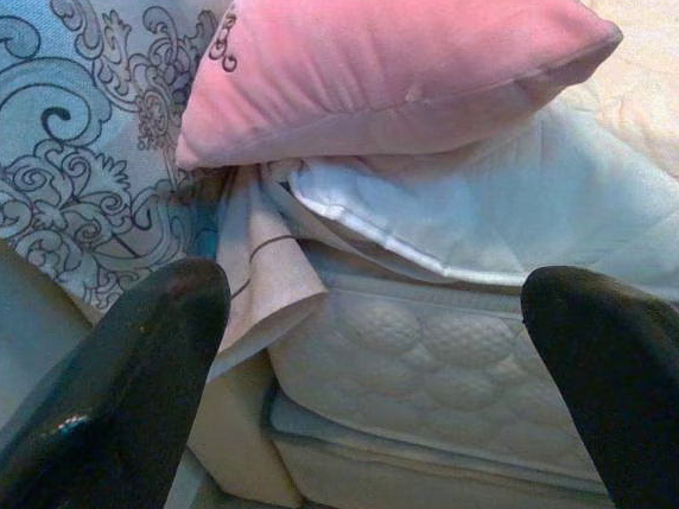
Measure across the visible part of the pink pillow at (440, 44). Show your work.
Real span ≈ 24.9 cm
Edge pixels: (204, 60), (619, 33)
Apparent span = √((619 − 204)² + (60 − 33)²) = 416 px
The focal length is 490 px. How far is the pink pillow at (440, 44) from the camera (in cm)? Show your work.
Depth = focal length × real span / apparent span = 490 × 24.9 / 416 = 29.3 cm
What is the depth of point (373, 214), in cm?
35.2
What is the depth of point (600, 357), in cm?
7.8
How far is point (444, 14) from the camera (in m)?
0.265
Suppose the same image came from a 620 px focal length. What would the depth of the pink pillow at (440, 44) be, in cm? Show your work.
Depth = focal length × real span / apparent span = 620 × 24.9 / 416 = 37.1 cm
